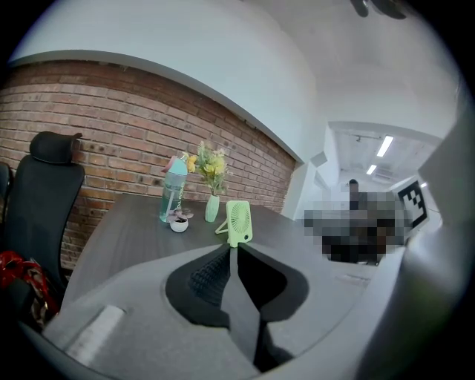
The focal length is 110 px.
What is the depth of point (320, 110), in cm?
125.3
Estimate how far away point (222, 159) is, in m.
0.49
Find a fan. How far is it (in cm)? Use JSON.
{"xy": [238, 210], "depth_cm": 40.9}
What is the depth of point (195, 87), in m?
0.49
